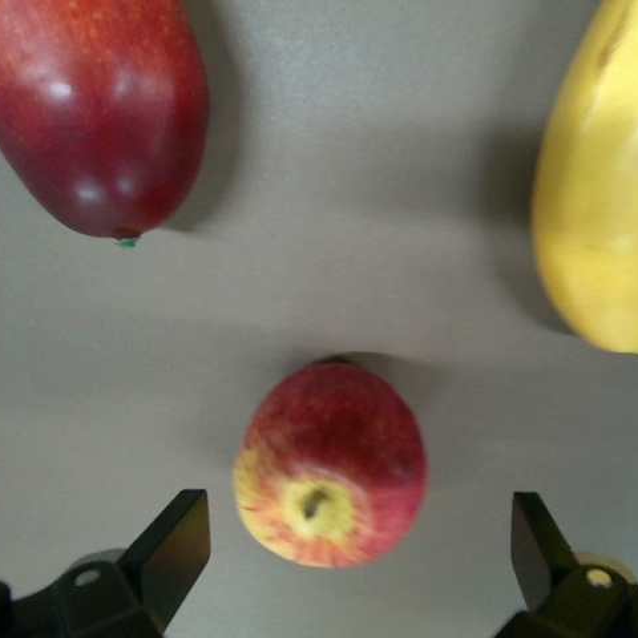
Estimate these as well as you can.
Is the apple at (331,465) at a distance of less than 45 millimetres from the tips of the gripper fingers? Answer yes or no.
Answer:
Yes
